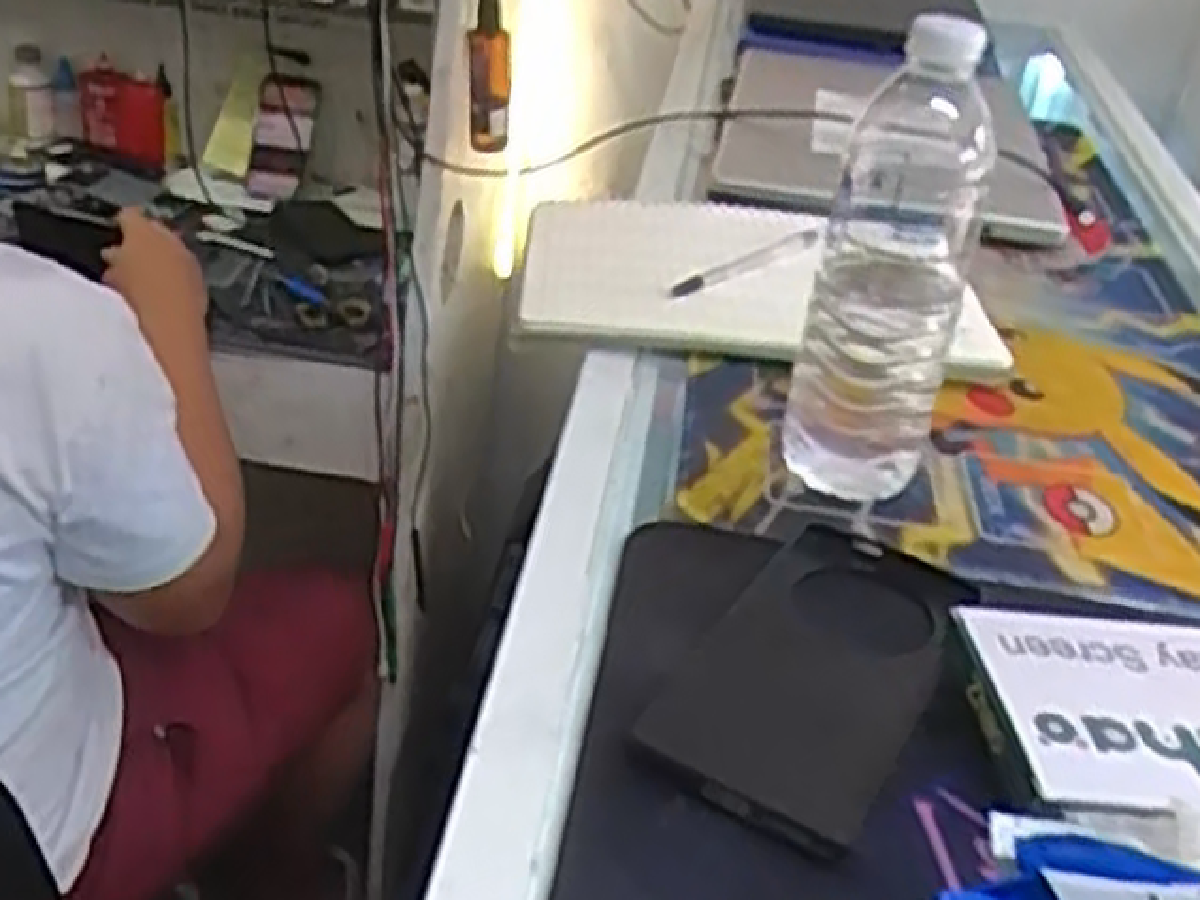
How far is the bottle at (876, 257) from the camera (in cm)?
60.1
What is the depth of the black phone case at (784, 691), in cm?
50.9
